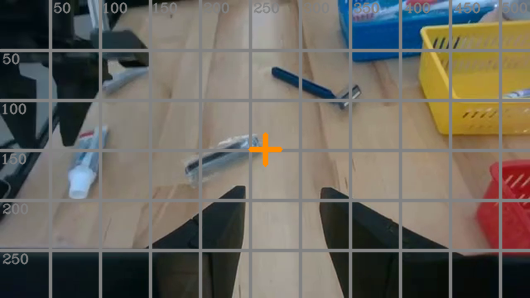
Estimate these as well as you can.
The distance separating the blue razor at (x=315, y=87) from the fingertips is 22.9 cm.
